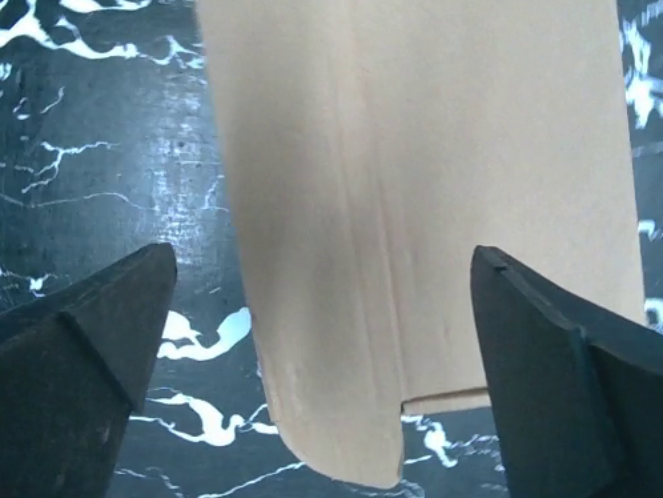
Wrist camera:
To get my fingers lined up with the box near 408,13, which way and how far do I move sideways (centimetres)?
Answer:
right by 3
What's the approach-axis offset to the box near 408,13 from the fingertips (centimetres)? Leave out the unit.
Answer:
8
